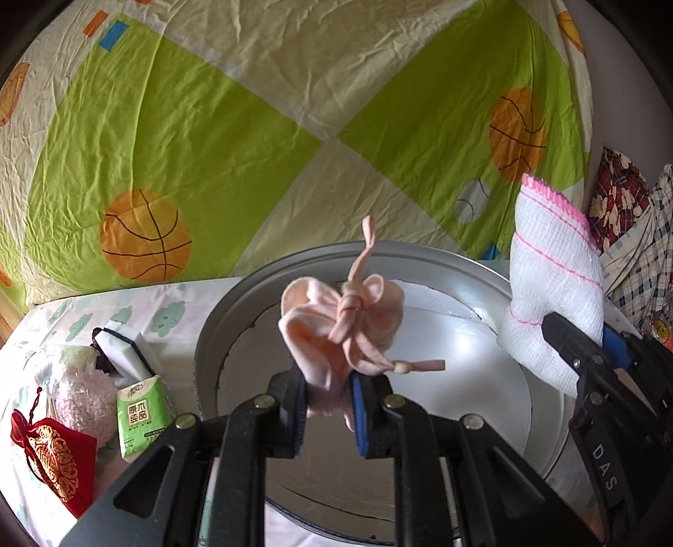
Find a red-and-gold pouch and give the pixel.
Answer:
(55, 459)

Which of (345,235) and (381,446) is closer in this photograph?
(381,446)

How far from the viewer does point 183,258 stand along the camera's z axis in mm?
312

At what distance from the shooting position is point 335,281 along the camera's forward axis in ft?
0.971

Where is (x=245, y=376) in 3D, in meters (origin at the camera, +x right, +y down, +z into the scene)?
(-0.067, 0.071, 0.190)

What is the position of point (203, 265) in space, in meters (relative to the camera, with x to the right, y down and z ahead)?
(-0.176, -0.031, 0.331)

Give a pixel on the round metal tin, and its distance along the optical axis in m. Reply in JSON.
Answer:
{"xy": [219, 320], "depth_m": 0.184}

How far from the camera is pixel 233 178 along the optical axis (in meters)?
0.255

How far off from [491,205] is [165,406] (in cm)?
46.8

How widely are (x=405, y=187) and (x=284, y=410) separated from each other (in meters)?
0.315

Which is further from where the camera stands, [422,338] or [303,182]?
[303,182]

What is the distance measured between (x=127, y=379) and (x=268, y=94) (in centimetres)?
31.2

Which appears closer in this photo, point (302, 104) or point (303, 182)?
point (302, 104)

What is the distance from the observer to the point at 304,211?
31.2cm

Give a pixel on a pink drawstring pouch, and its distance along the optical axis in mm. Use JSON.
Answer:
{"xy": [337, 324], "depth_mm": 96}

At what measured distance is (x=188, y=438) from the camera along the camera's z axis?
2.26 inches

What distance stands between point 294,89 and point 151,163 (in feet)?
0.580

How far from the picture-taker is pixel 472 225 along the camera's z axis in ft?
1.127

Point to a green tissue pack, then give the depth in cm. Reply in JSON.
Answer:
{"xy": [143, 417], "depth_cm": 13.5}

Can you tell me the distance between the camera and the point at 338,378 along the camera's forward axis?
94 millimetres

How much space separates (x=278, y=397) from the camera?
0.081 meters
